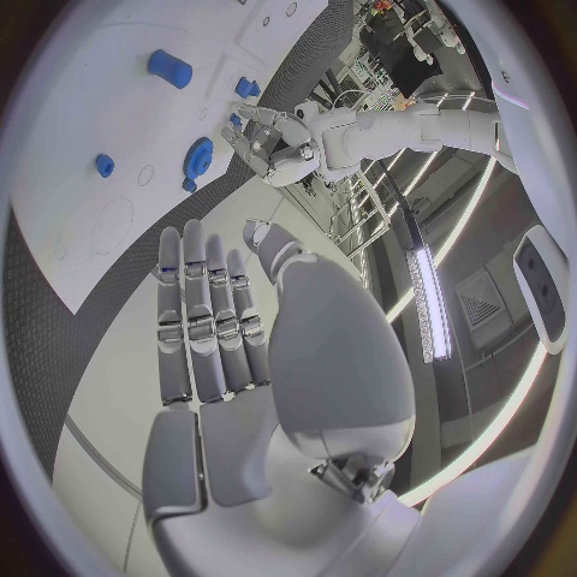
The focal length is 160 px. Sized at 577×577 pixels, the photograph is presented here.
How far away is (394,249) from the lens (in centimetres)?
210.4

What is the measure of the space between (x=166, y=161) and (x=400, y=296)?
8.017 feet

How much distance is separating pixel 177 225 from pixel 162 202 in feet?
0.360

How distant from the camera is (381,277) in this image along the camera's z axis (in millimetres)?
2183

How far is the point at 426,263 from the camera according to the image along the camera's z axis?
48.4 centimetres

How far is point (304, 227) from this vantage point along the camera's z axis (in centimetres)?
118.7

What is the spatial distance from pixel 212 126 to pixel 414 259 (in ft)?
2.414

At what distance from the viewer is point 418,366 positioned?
53.94 inches

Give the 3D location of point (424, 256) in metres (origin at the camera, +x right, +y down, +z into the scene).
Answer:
(0.563, -0.099, 0.490)

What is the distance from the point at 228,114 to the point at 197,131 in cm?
7.0

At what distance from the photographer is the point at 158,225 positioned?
235 millimetres

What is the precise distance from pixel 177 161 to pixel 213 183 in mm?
188

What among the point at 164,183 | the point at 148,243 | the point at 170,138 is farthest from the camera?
the point at 148,243

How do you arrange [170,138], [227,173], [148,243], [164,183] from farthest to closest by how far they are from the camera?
1. [227,173]
2. [148,243]
3. [164,183]
4. [170,138]

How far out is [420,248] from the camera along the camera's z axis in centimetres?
51.0

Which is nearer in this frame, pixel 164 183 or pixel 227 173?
pixel 164 183

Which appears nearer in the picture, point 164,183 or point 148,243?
point 164,183

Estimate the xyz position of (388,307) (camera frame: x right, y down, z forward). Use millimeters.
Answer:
(1474, 216, 1959)

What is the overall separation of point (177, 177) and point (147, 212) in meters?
0.065

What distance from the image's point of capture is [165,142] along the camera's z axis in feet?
0.443

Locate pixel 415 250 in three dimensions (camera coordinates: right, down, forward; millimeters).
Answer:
(541, -121, 523)

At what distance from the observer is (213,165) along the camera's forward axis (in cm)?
28.9

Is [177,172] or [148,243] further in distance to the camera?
[148,243]
